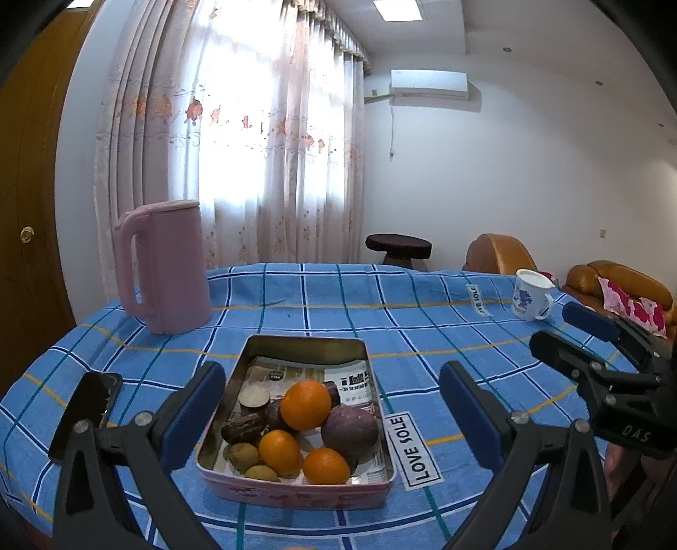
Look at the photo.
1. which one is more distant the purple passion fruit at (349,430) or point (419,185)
point (419,185)
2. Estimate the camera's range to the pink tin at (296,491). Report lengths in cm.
14 centimeters
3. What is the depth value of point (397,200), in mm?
2491 millimeters
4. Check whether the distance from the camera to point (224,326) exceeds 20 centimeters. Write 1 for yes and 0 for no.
1
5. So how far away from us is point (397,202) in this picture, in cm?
250 centimeters
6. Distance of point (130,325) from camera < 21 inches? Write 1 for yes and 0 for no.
1
